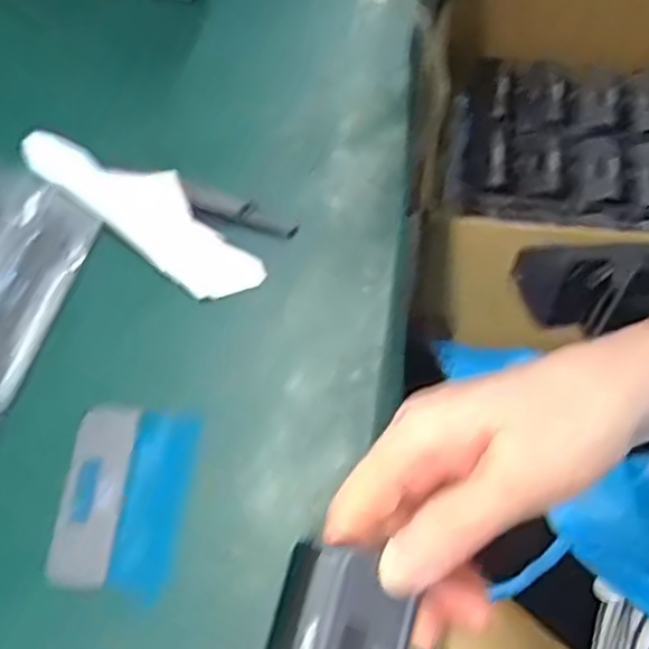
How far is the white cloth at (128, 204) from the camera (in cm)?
35.6
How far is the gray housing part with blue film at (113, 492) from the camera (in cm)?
30.9
